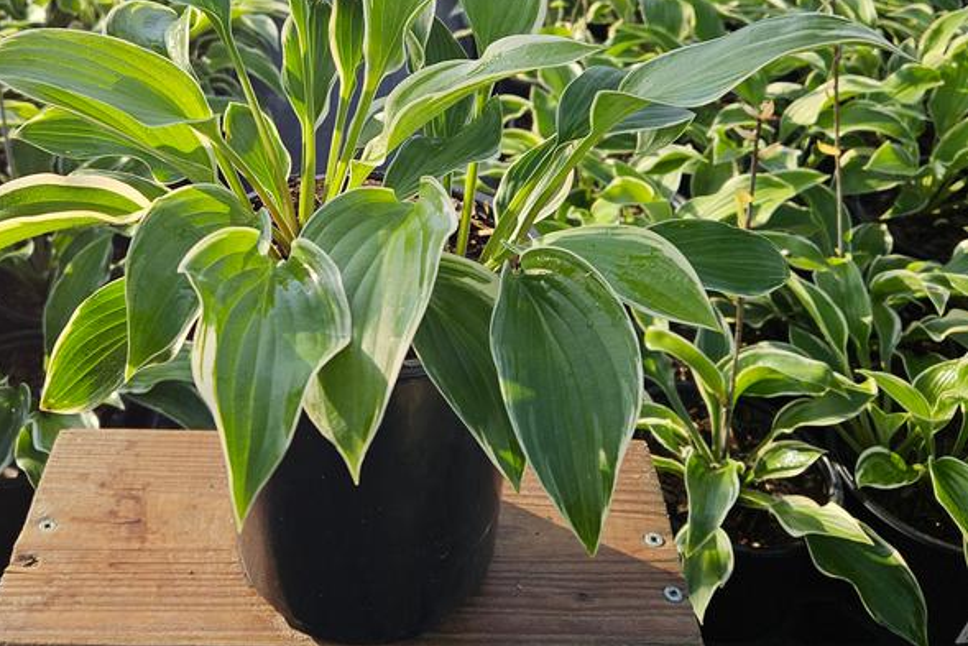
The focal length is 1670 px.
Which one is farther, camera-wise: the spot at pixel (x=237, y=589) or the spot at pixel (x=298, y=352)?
The spot at pixel (x=237, y=589)

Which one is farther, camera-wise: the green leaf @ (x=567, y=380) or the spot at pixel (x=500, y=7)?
The spot at pixel (x=500, y=7)

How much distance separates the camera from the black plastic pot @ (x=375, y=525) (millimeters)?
911 mm

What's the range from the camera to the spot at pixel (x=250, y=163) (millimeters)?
989 mm

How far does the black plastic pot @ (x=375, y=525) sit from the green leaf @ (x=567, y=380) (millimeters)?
152 mm

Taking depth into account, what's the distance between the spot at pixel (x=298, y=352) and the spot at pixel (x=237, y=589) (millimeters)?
253 mm

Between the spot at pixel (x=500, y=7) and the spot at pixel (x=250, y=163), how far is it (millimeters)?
192 mm

